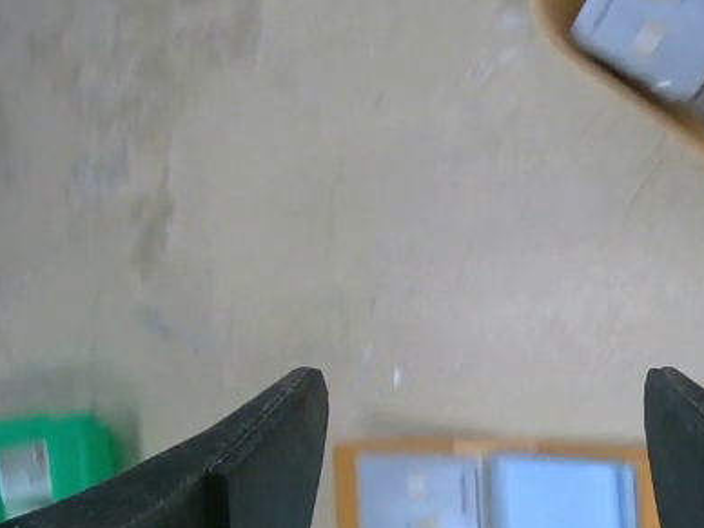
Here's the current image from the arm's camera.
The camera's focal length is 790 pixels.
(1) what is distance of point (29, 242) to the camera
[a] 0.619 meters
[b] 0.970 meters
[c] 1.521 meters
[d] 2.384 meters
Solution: a
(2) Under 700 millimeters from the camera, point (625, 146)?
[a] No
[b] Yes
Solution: b
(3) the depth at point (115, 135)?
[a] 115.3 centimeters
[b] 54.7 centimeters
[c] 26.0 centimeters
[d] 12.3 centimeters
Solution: b
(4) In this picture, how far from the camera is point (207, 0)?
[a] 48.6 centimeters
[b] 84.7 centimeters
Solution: a
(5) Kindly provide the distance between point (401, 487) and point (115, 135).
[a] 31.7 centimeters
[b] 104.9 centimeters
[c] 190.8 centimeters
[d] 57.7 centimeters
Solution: a
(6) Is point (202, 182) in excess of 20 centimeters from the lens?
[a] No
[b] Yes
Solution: b
